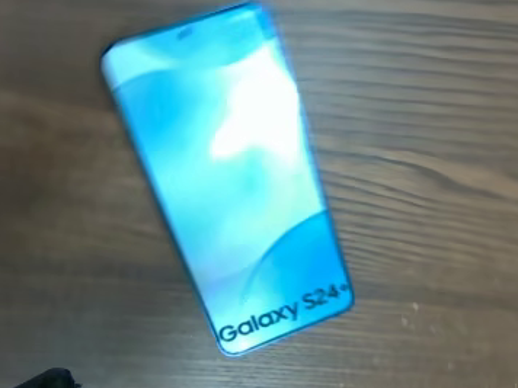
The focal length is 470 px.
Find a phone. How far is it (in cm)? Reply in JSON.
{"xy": [200, 80], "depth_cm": 20.8}
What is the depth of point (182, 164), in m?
0.214
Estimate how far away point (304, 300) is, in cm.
24.4
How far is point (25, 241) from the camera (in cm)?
21.4
